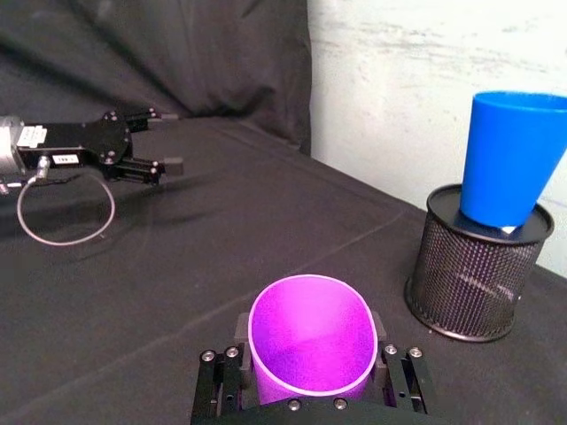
**How far away from the viewer does the purple cup near (309, 341) sit? Measure in cm. A rough figure will do.**
18

**Which of the spot at (400, 112) and the spot at (274, 220) is at the greater distance from the camera?**
spot at (400, 112)

**Please report how much more distance separates the camera from the spot at (135, 335) than from the spot at (122, 385). Measure in cm. A rough figure will do.**
4

**The spot at (211, 407) closer than the spot at (97, 243)? Reply YES or NO.**
YES

**i need the depth for the spot at (288, 368)
Measure in cm. A rough figure will do.**
18

